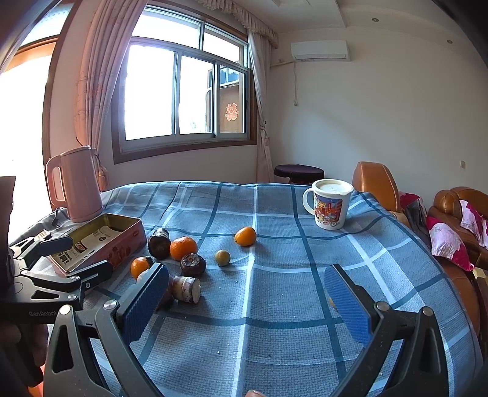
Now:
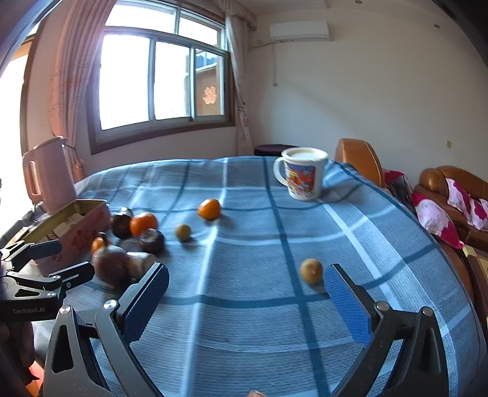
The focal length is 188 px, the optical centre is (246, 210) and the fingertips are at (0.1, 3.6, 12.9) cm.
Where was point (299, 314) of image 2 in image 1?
[328, 334]
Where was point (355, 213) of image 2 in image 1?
[375, 244]
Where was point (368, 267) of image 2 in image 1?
[385, 294]
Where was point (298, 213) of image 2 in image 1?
[324, 243]
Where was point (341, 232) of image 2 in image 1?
[362, 262]
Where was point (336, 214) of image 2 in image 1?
[359, 245]
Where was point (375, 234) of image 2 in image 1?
[392, 264]
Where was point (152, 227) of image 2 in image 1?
[193, 252]
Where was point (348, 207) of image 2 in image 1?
[369, 239]
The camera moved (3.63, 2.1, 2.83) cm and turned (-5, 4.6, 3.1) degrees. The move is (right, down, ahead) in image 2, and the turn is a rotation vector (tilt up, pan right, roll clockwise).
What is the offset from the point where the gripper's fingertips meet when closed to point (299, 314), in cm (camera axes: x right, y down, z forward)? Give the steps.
In image 1: (328, 334)
Lens distortion: too large to triangulate
Estimated depth ≈ 15.6 cm
Right of the camera ≈ 5.2 cm
Down from the camera ≈ 10.1 cm
From the fingertips = (right, down, depth) - fingertips = (5.2, 10.1, 15.6) - (0.1, 3.6, 12.9) = (5.1, 6.5, 2.7) cm
Would closing now pinch that exact spot? no
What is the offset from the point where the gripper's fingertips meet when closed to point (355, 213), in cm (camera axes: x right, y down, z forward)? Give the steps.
In image 1: (375, 244)
Lens distortion: too large to triangulate
Estimated depth ≈ 27.5 cm
Right of the camera ≈ 18.2 cm
Down from the camera ≈ 0.4 cm
From the fingertips = (right, down, depth) - fingertips = (18.2, 0.4, 27.5) - (0.1, 3.6, 12.9) = (18.1, -3.2, 14.6) cm
Would closing now pinch that exact spot? no
